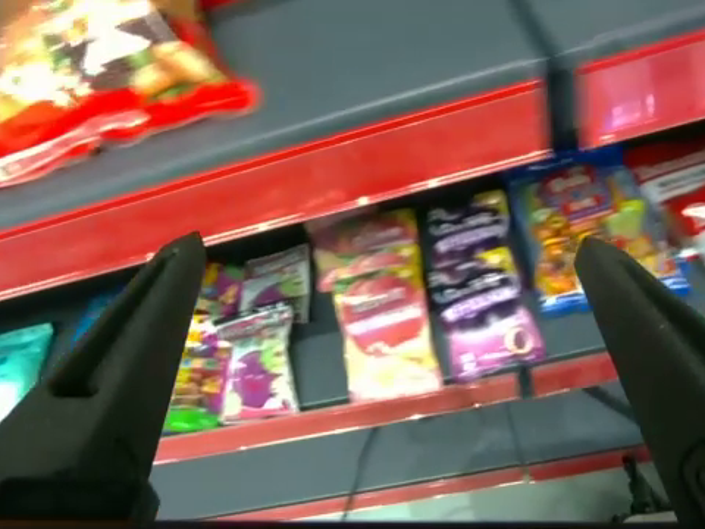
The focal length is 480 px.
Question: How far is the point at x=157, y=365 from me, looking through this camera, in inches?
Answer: about 3.8 in

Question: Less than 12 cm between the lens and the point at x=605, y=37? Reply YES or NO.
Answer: NO

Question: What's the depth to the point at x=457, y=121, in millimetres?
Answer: about 238 mm

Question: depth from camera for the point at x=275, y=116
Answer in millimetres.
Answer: about 261 mm

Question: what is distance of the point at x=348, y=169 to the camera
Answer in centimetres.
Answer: about 25.3 cm

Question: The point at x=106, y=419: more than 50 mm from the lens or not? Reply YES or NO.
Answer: YES

